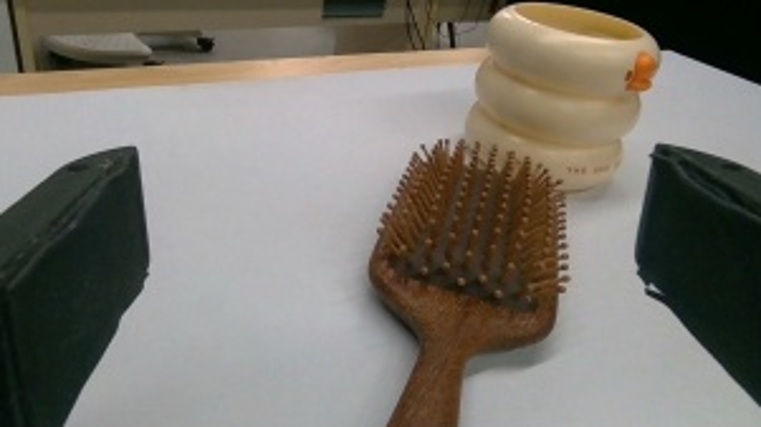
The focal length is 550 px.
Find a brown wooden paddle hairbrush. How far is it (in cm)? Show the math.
Location: (466, 266)
Edge pixels: (381, 294), (563, 283)
Size in pixels = √((563 - 381)² + (294 - 283)²) = 182 px
Physical size ≈ 8.1 cm
Depth = focal length × physical size / size in pixels = 550 × 8.1 / 182 = 24.5 cm
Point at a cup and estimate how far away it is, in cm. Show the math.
Location: (567, 69)
Edge pixels: (485, 61), (635, 121)
Size in pixels = √((635 - 485)² + (121 - 61)²) = 162 px
Physical size ≈ 9.4 cm
Depth = focal length × physical size / size in pixels = 550 × 9.4 / 162 = 31.9 cm
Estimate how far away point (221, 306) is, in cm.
22.7
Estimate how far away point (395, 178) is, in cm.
33.5
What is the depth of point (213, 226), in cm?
27.5
